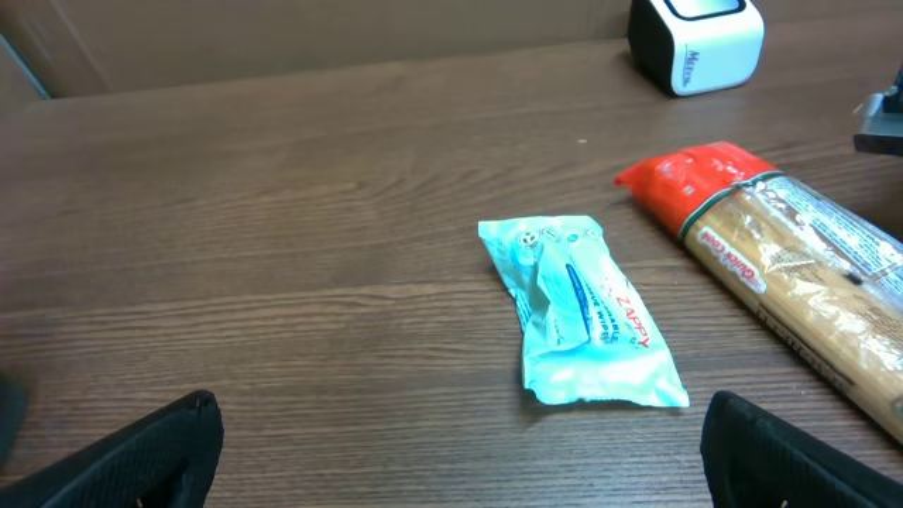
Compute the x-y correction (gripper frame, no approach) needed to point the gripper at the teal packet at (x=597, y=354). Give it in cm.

right 7.4cm, down 7.6cm

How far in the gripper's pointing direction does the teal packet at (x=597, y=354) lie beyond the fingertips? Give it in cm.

roughly 11.8cm

